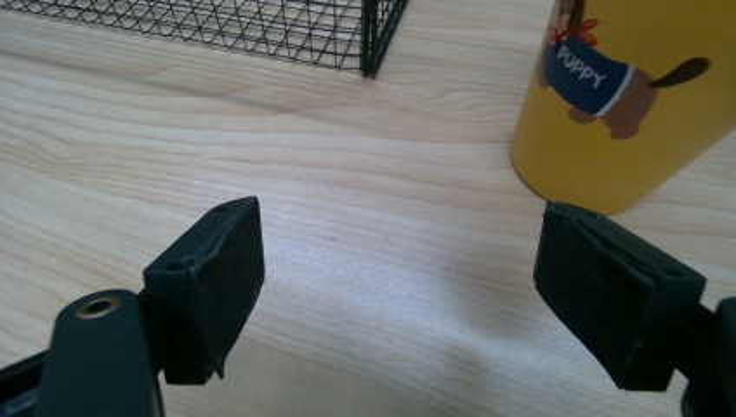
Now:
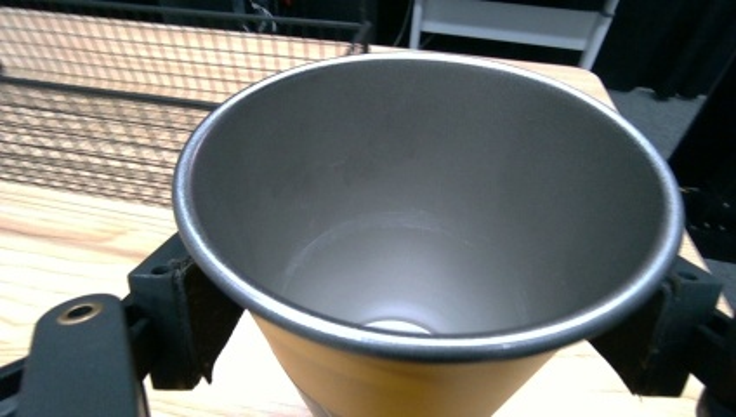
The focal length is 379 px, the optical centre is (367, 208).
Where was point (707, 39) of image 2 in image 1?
out of view
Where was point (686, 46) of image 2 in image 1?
out of view
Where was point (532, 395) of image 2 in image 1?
hidden
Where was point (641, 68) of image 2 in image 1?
out of view
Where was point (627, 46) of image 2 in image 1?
out of view
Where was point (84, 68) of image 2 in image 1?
out of view
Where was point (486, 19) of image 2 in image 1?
out of view
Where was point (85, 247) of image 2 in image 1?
[127, 80]
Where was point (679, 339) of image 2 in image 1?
on the gripper
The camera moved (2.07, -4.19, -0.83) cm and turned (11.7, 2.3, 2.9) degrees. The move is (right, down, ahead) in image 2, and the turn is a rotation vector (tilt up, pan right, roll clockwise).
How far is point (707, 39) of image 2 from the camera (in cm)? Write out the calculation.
Same point in image 1: out of view, so can't triangulate
Estimated depth ~ 154.8 cm
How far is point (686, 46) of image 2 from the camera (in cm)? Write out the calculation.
Same point in image 1: out of view, so can't triangulate
Estimated depth ~ 158.6 cm
